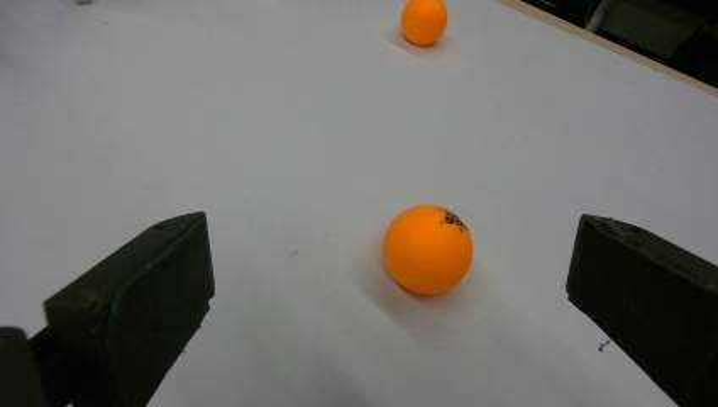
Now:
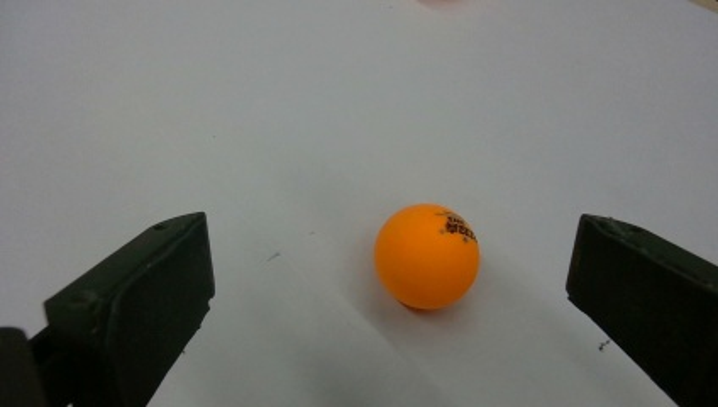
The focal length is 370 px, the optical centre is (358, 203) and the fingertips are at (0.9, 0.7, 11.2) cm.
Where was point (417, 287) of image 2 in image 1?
[421, 270]
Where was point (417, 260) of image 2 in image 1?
[421, 246]
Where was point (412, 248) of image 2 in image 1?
[417, 237]
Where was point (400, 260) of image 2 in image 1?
[405, 248]
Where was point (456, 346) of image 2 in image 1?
[454, 328]
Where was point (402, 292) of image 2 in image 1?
[407, 276]
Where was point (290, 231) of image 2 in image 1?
[305, 233]
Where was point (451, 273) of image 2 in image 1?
[449, 258]
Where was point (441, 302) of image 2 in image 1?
[440, 286]
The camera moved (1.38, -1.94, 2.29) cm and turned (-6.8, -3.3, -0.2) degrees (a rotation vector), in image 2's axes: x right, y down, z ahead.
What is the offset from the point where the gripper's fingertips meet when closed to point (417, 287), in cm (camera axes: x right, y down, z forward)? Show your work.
Match in image 1: (421, 270)
Lens distortion: small
Corrected for the turn = (421, 270) rotated by (6.8, 3.3, 0.2) degrees = (442, 226)
Parallax in y = 226 − 287 = -61 px
Pixels from centre = 226 − 203 = 23 px
Depth = (focal length × move down − pixels from centre × move ahead) / parallax = (370 × (-1.94) − 23 × 2.29) / (-61) = (-717.8 − 52.67) / (-61) = -770.47 / (-61) = 12.6 cm
Right of the camera = (x − centre x) × depth / focal length = (417 − 358) × 12.6 / 370 = 2.0 cm
Down from the camera = (y − centre y) × depth / focal length = (287 − 203) × 12.6 / 370 = 2.9 cm
From the fingertips = (right, down, depth) − fingertips = (2.0, 2.9, 12.6) − (0.9, 0.7, 11.2) = (1.1, 2.2, 1.4) cm
Would the fingertips close on that exact spot? no
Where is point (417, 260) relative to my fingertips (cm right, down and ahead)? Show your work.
Match in image 1: (421, 246)
Lens distortion: small
Corrected for the turn = (421, 246) rotated by (6.8, 3.3, 0.2) degrees = (443, 202)
Parallax in y = 202 − 260 = -58 px
Pixels from centre = 202 − 203 = -1 px
Depth = (focal length × move down − pixels from centre × move ahead) / parallax = (370 × (-1.94) − (-1) × 2.29) / (-58) = (-717.8 − (-2.29)) / (-58) = -715.51 / (-58) = 12.3 cm
Right of the camera = (x − centre x) × depth / focal length = (417 − 358) × 12.3 / 370 = 2.0 cm
Down from the camera = (y − centre y) × depth / focal length = (260 − 203) × 12.3 / 370 = 1.9 cm
From the fingertips = (right, down, depth) − fingertips = (2.0, 1.9, 12.3) − (0.9, 0.7, 11.2) = (1.1, 1.2, 1.1) cm
Would the fingertips close on that exact spot? maybe
